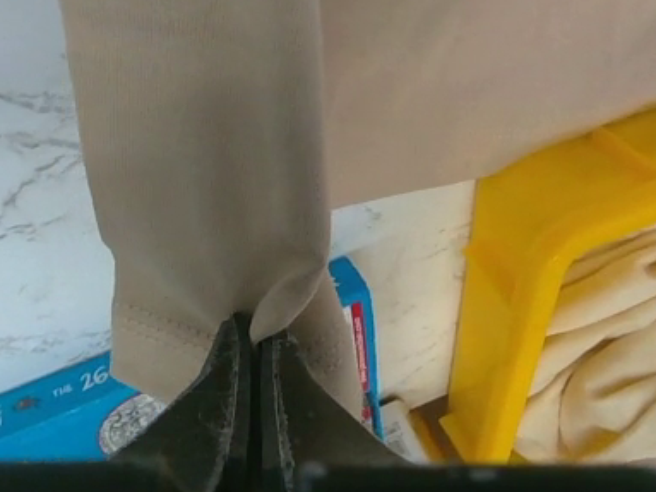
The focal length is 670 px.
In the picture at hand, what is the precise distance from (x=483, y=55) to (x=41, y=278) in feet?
0.585

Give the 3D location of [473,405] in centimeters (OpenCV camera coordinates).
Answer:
(7.7, 8.5, 36.6)

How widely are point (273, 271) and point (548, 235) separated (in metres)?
0.136

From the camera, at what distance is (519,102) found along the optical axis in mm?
274

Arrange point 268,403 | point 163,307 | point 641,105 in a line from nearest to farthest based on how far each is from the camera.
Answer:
1. point 268,403
2. point 163,307
3. point 641,105

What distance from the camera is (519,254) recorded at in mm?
266

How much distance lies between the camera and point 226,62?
136 millimetres

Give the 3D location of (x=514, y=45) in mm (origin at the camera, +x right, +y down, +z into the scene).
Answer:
(68, -74, 253)

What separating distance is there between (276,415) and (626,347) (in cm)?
26.4

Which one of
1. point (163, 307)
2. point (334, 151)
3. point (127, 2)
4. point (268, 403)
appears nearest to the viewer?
point (268, 403)

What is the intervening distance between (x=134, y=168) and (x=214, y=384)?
0.059 meters

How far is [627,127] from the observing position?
0.292 meters

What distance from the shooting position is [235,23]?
0.133 meters

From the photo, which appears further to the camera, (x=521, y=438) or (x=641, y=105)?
(x=521, y=438)

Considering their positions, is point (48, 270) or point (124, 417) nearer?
point (48, 270)

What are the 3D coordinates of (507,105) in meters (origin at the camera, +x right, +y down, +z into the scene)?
(0.071, -0.056, 0.272)

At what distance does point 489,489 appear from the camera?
0.034m

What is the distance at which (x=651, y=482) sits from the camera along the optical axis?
1.38 inches

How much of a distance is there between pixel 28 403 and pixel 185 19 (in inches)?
7.16

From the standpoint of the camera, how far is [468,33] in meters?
0.240

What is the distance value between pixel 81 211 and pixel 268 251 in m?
0.103

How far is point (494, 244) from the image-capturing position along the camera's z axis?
0.950 feet

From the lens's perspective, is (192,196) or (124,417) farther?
(124,417)
